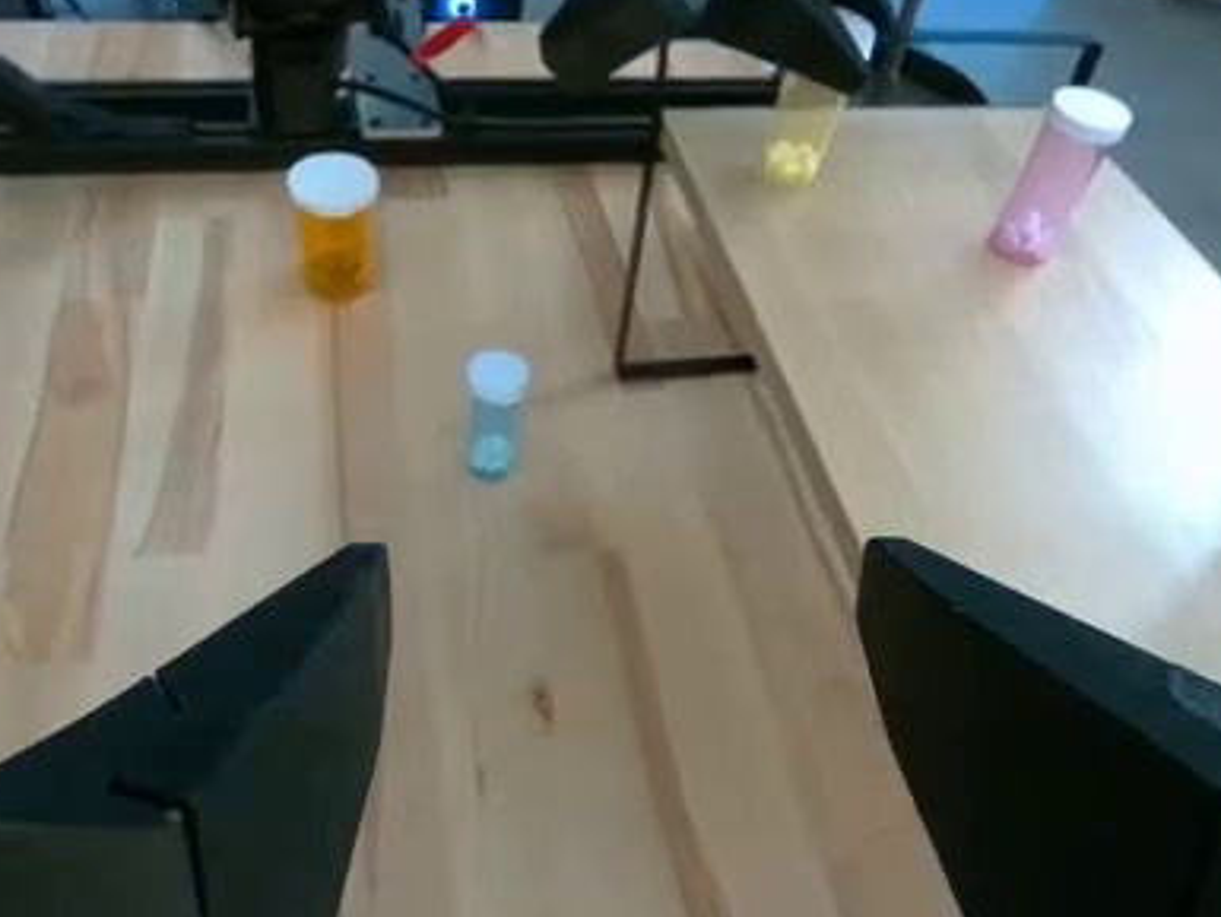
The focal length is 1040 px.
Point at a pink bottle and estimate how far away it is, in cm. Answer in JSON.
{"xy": [1089, 115], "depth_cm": 35.0}
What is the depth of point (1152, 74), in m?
2.78
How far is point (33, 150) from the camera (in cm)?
59.7
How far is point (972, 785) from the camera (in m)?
0.09
